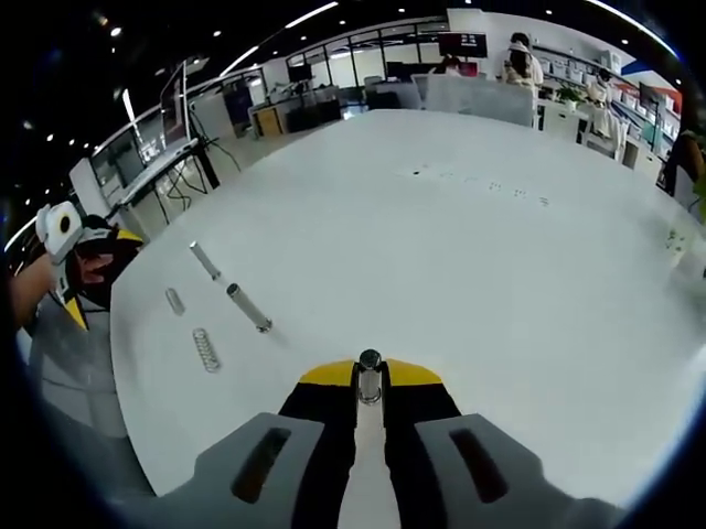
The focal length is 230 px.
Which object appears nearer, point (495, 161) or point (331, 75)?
point (495, 161)

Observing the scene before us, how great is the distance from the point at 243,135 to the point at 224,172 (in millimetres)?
2604

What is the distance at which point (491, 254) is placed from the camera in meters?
0.219

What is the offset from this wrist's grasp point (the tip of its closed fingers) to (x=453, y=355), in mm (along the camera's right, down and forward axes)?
(65, 9, 31)

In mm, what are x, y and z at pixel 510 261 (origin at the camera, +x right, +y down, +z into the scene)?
(153, 1, 206)

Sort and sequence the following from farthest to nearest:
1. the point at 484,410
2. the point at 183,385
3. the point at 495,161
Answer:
the point at 495,161
the point at 183,385
the point at 484,410

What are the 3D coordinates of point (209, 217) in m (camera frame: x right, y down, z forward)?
(-0.317, -0.091, 0.407)

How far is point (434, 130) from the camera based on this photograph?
1.832 feet

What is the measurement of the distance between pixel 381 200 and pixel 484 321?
0.218 m

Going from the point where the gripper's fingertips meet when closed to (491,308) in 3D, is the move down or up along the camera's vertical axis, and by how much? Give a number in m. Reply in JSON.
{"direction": "up", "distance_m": 0.021}

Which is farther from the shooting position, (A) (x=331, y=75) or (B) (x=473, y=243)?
(A) (x=331, y=75)

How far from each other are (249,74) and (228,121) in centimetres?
132.1

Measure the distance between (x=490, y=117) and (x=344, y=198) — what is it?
0.757m

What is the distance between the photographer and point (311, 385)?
0.273 feet

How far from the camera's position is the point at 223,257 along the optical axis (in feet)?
0.967

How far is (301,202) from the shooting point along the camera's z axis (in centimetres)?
35.9

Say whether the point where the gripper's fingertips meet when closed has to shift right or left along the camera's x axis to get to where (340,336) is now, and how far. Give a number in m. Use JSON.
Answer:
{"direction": "left", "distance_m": 0.021}

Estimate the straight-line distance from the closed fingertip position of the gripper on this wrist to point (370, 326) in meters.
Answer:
0.063

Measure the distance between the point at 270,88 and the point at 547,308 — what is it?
6.404m

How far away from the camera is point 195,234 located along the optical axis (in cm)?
37.0

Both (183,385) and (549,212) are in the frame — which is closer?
(183,385)

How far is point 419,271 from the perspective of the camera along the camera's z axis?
0.220 meters

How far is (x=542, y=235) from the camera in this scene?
223 mm

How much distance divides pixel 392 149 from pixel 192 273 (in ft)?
1.499

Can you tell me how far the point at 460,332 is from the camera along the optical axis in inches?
6.63

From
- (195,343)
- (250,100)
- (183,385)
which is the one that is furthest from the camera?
(250,100)

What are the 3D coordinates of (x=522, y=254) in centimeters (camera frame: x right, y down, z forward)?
(17.4, -0.8, 21.0)
